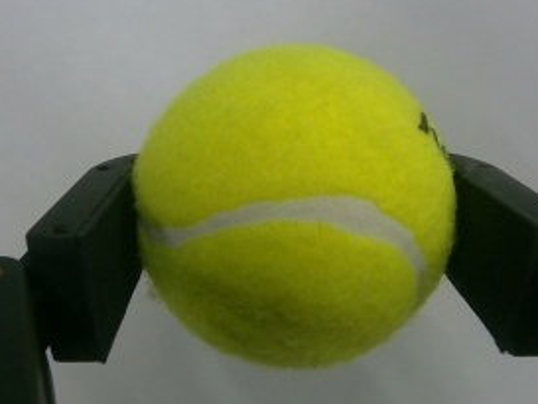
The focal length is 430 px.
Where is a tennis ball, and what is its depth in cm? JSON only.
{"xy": [294, 188], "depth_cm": 6.9}
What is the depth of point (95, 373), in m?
0.164
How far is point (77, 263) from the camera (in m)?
0.068
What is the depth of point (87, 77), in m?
0.177
